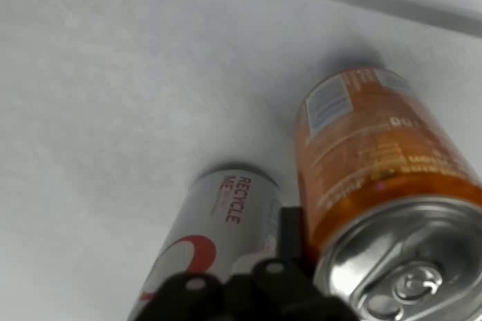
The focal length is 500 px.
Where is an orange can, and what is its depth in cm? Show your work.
Location: (408, 232)
Edges: (315, 269), (463, 159)
Size in the image = sqrt((463 - 315)**2 + (269 - 159)**2) = 184 px
Real size ~ 5.3 cm
Depth = focal length * real size / size in the image = 500 * 5.3 / 184 = 14.4 cm
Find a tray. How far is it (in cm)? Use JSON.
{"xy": [79, 68], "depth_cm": 23.4}
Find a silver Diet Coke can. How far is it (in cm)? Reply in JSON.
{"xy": [224, 229], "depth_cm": 20.5}
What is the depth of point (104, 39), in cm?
22.7
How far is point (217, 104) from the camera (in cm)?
24.0
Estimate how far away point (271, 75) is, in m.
0.23
